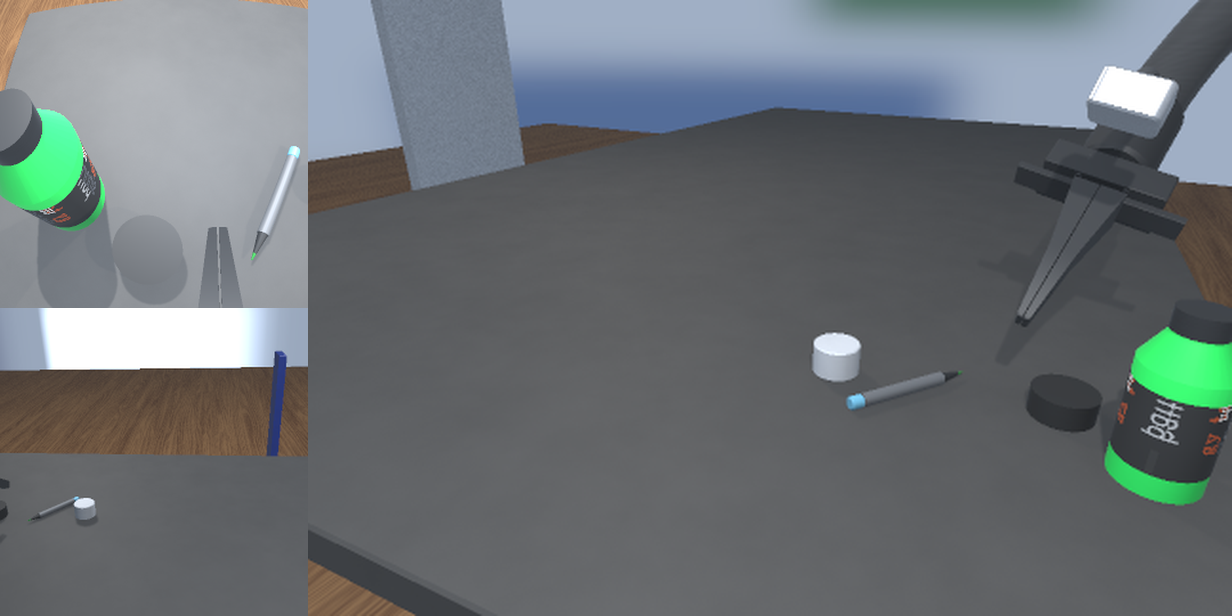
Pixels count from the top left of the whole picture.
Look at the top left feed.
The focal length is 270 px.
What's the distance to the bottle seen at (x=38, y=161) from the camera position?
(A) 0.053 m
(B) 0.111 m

(B) 0.111 m

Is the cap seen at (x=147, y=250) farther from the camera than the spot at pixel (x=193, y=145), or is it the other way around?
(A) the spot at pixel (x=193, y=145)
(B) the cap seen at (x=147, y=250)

(A) the spot at pixel (x=193, y=145)

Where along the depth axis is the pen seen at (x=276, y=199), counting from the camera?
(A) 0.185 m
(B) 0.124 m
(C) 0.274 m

(A) 0.185 m

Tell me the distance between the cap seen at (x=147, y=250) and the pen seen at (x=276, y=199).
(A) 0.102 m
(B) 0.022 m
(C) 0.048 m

(A) 0.102 m

